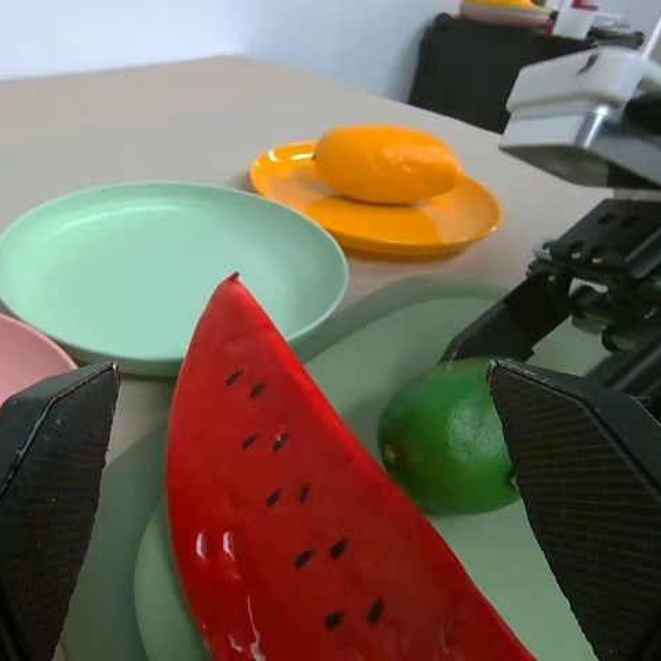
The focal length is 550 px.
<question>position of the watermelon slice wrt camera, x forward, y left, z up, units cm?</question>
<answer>(11.7, -1.2, -5.0)</answer>
